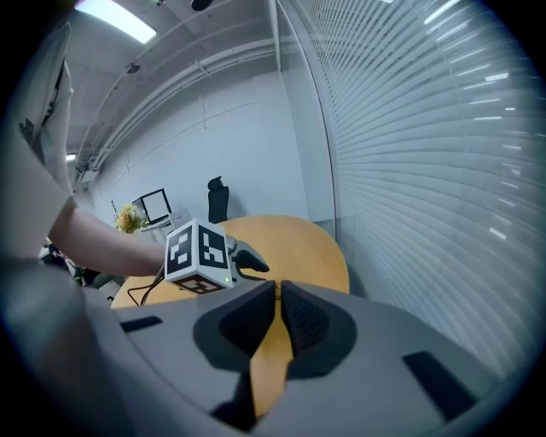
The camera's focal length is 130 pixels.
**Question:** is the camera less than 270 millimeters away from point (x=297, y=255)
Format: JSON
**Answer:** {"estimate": false}

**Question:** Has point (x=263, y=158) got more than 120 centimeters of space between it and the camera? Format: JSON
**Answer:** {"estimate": true}

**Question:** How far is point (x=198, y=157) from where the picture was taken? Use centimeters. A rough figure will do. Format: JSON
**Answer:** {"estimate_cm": 191}

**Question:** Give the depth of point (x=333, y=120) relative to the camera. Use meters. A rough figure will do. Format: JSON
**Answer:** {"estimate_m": 0.46}

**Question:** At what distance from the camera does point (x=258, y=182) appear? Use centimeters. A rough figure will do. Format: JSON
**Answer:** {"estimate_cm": 200}

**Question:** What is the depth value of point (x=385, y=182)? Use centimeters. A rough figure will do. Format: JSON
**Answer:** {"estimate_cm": 27}

